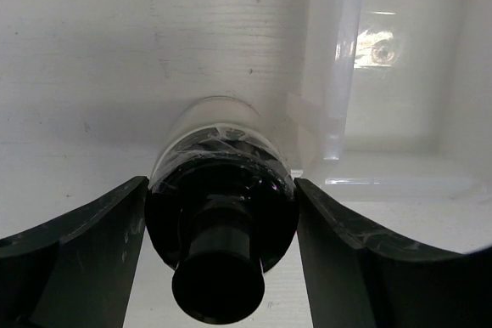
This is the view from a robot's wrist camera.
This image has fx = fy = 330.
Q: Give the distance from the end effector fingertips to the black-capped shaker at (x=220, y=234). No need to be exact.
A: Roughly 2 inches
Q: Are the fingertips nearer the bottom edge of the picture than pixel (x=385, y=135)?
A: Yes
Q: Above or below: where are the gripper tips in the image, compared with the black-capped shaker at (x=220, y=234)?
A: Above
